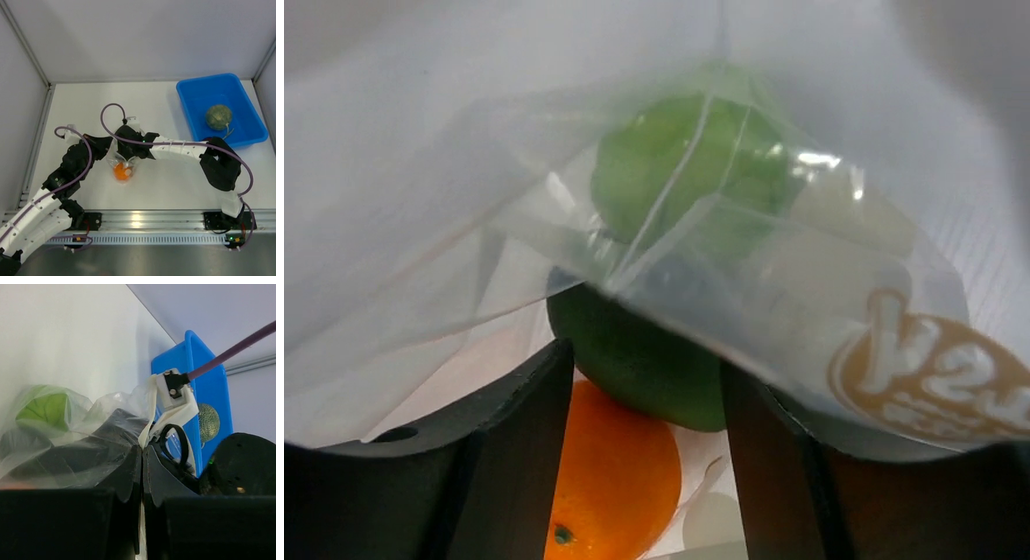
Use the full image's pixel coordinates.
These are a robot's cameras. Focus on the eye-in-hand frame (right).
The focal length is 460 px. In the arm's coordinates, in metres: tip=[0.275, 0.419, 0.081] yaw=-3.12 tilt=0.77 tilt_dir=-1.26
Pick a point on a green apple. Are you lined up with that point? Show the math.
Green apple: at (675, 175)
Where the gripper would land if it went straight down: (645, 345)
Error right in the picture ~ 0.001 m
Error up in the picture ~ 0.057 m
Picture right, in the arm's axes = (cos(yaw), sin(yaw)) = (cos(-3.12), sin(-3.12)) = (-1.000, -0.022)
Picture up, in the arm's axes = (-sin(yaw), cos(yaw)) = (0.022, -1.000)
Move = error right * picture right + error up * picture up = 0.001 * (-1.000, -0.022) + 0.057 * (0.022, -1.000) = (0.000, -0.057) m
Goal = tip + move = (0.275, 0.419) + (0.000, -0.057) = (0.275, 0.362) m
Length of the move = sqrt(0.000**2 + (-0.057)**2) = 0.057 m
Lined up (within 0.02 m)? 0.057 >= 0.02, so no
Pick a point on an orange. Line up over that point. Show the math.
Orange: at (610, 490)
Where the gripper would land if it went straight down: (645, 345)
Error right in the picture ~ -0.008 m
Error up in the picture ~ -0.047 m
Picture right, in the arm's axes = (cos(yaw), sin(yaw)) = (cos(-3.12), sin(-3.12)) = (-1.000, -0.022)
Picture up, in the arm's axes = (-sin(yaw), cos(yaw)) = (0.022, -1.000)
Move = error right * picture right + error up * picture up = -0.008 * (-1.000, -0.022) + (-0.047) * (0.022, -1.000) = (0.007, 0.047) m
Goal = tip + move = (0.275, 0.419) + (0.007, 0.047) = (0.282, 0.466) m
Length of the move = sqrt(0.007**2 + 0.047**2) = 0.048 m
Lined up already (within 0.02 m)? 0.048 >= 0.02, so no
